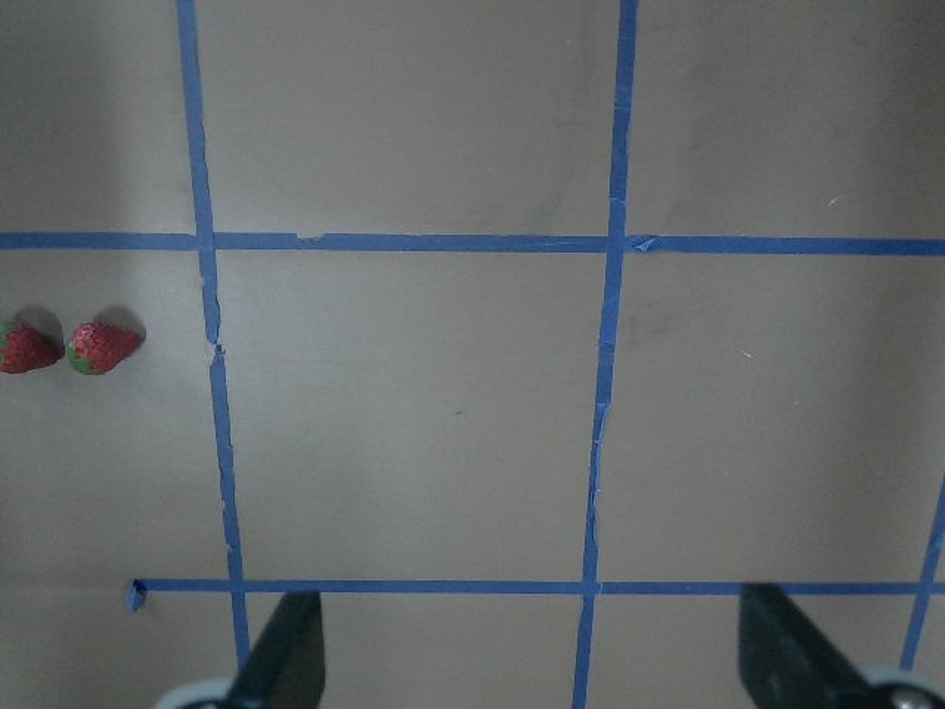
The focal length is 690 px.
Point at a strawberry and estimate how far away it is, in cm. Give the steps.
Location: (99, 346)
Endpoints: (95, 374), (111, 325)
Size in pixels = √((111 − 95)² + (374 − 325)²) = 52 px
Physical size ≈ 3.0 cm
Distance from the camera = focal length × physical size ÷ size in pixels = 690 × 3.0 ÷ 52 = 39.8 cm
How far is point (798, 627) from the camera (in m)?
0.124
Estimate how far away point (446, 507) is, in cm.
45.7
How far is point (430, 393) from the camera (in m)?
0.434
